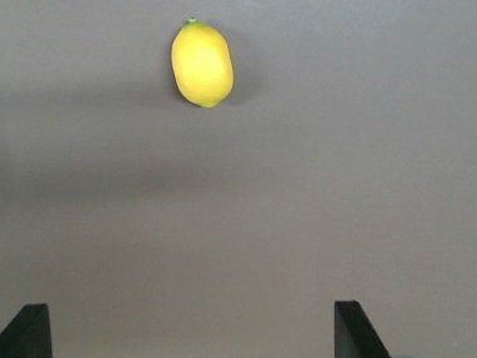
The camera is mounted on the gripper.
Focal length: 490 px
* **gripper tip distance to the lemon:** 334 mm
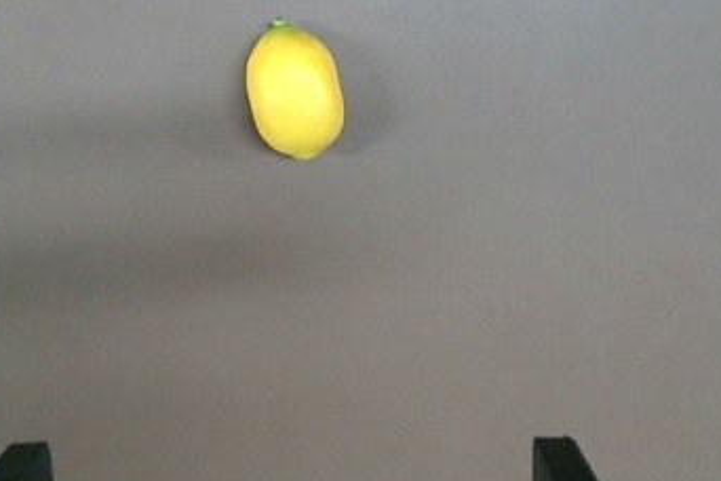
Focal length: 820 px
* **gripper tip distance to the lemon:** 358 mm
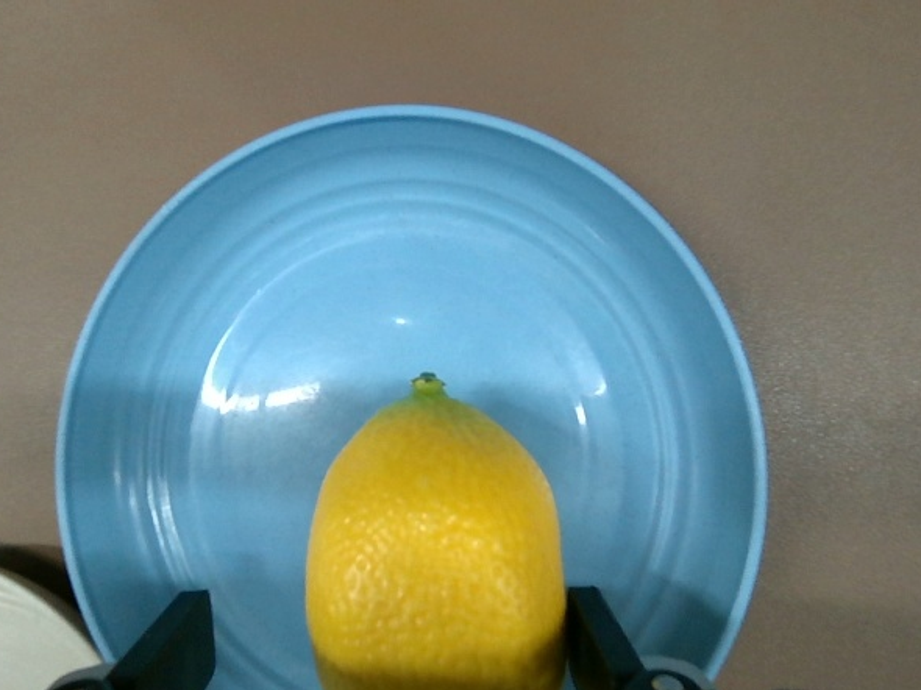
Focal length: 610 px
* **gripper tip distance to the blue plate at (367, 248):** 102 mm
